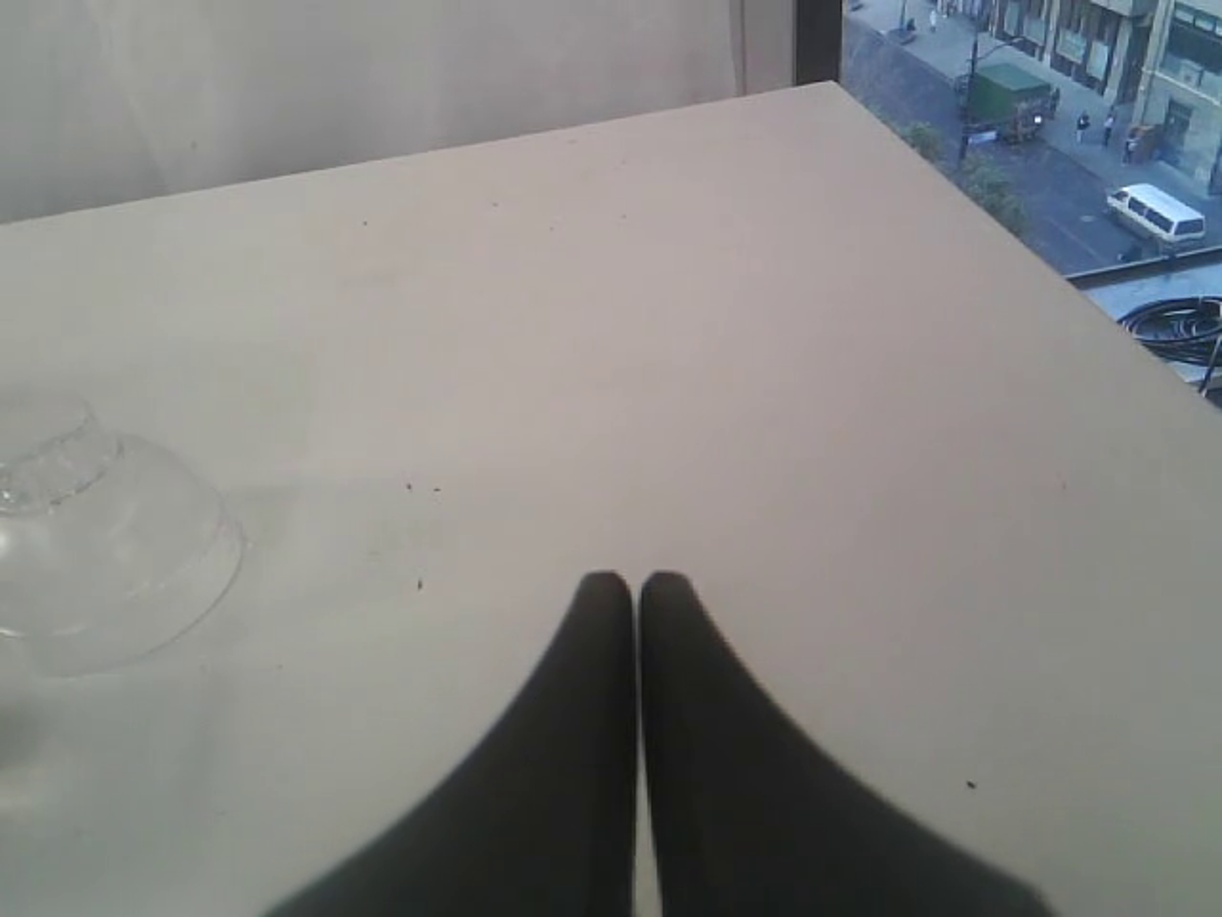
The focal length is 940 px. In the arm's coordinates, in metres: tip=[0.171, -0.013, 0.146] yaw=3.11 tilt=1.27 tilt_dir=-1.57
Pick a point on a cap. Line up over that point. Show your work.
Cap: pixel (96, 537)
Going straight down, the gripper lands: below the picture
Gap right in the picture ≈ -0.195 m
Gap up in the picture ≈ 0.168 m
Picture right, in the arm's axes = (cos(yaw), sin(yaw)) = (cos(3.11), sin(3.11)) = (-1.000, 0.032)
Picture up, in the arm's axes = (-sin(yaw), cos(yaw)) = (-0.032, -1.000)
Move = gap right × picture right + gap up × picture up = -0.195 × (-1.000, 0.032) + 0.168 × (-0.032, -1.000) = (0.190, -0.174) m
New position = tip + move = (0.171, -0.013) + (0.190, -0.174) = (0.361, -0.187) m
Length of the move = √(0.190² + (-0.174)²) = 0.258 m
Already lined up (within 0.02 m)? 0.258 ≥ 0.02, so no
